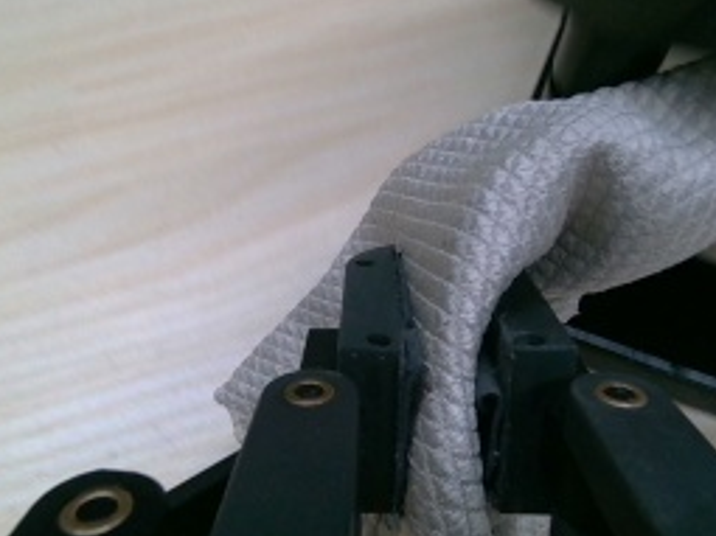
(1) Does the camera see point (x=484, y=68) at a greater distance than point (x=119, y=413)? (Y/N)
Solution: Y
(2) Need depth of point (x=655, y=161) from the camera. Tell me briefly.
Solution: Close to 94 millimeters.
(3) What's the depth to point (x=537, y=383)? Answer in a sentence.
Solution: The depth is 76 millimeters.
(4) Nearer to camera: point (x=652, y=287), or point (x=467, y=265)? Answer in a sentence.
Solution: Point (x=467, y=265) is the nearer one.
